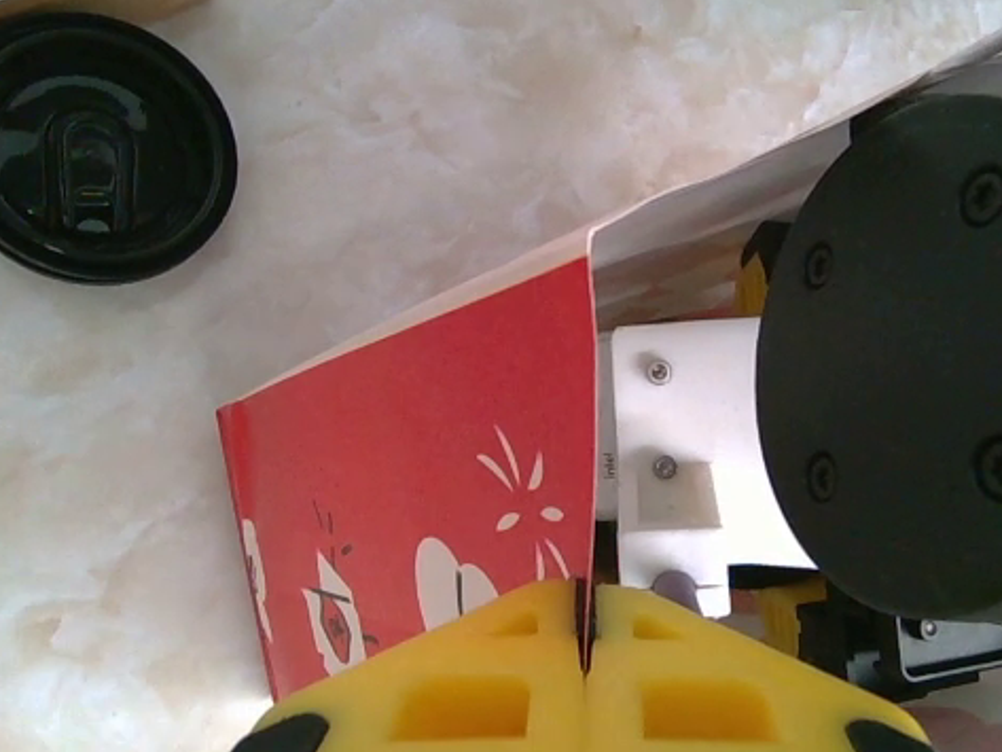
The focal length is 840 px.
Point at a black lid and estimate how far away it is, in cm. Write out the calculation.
Position in the image: (90, 153)
Edge pixels: (87, 15), (87, 282)
Apparent size = 282 - 15 = 267 px
Actual size ≈ 9.0 cm
Depth = focal length · actual size / apparent size = 840 · 9.0 / 267 = 28.3 cm
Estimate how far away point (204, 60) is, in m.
0.337
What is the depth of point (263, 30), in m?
0.350
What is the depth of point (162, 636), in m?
0.292
